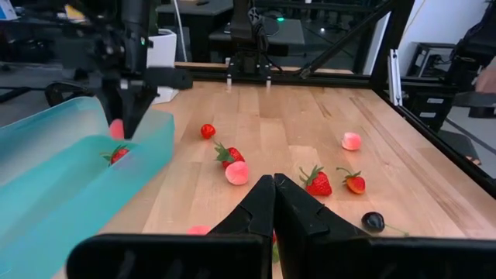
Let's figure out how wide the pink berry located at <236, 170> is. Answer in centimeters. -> Roughly 3.2 cm.
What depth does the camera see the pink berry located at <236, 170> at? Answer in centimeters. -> Roughly 34.4 cm.
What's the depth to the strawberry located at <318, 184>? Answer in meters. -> Roughly 0.330 m.
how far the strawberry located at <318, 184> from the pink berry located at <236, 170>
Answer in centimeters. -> Roughly 11.0 cm.
